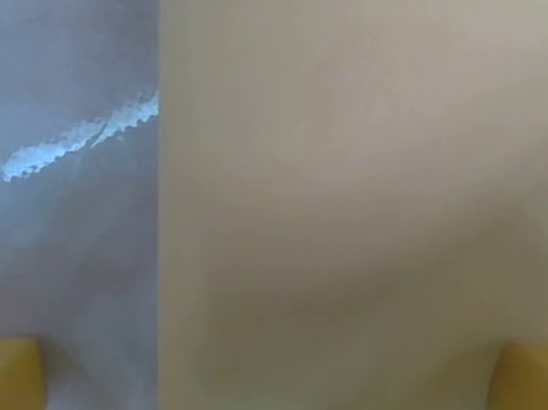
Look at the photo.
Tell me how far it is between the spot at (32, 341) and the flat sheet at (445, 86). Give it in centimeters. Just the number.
7.2
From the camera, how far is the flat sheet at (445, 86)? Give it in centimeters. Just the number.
8.1
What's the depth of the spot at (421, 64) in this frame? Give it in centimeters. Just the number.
8.0
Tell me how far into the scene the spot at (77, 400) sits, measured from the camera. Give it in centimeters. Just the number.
9.7
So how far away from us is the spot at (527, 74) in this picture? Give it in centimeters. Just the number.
8.0
